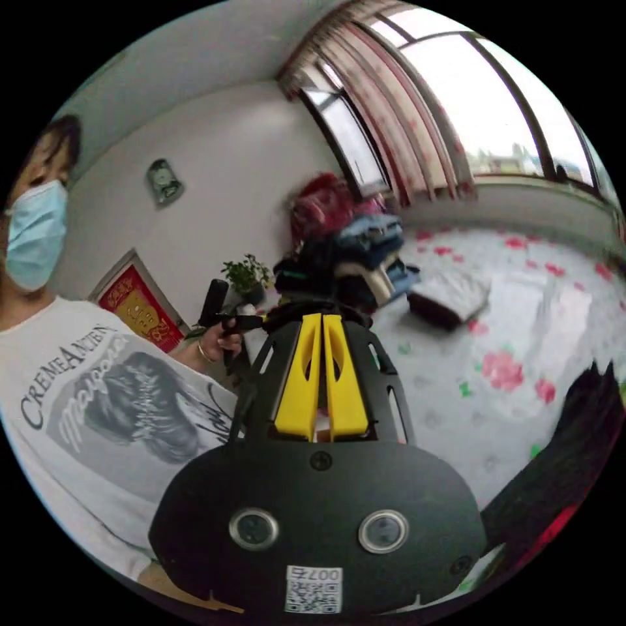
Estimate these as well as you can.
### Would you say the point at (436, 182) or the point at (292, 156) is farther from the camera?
point at (292, 156)

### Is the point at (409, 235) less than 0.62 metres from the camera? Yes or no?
no

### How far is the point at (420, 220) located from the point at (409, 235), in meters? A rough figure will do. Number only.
0.3

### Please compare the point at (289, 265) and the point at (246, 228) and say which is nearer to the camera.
point at (289, 265)

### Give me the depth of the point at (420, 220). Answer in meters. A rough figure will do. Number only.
1.5

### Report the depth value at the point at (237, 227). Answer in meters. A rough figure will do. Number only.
1.7

